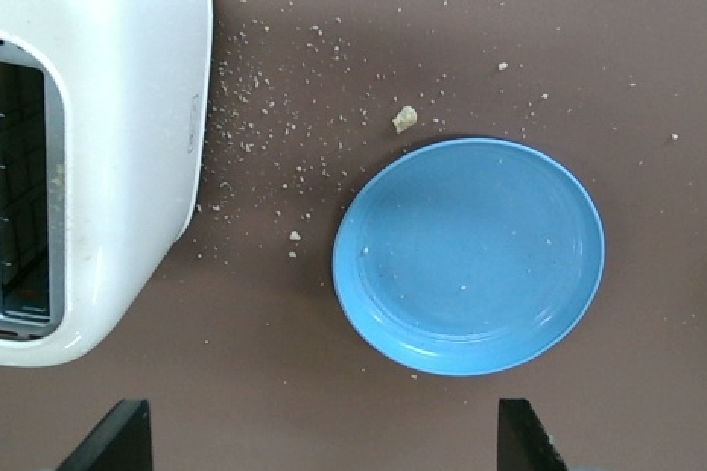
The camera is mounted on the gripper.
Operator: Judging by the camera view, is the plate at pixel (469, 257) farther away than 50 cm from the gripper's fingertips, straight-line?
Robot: No
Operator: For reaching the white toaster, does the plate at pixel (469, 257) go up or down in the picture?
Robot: Up
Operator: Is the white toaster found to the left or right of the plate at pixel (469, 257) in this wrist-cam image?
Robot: Left
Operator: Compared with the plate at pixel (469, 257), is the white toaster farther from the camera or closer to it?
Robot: Closer
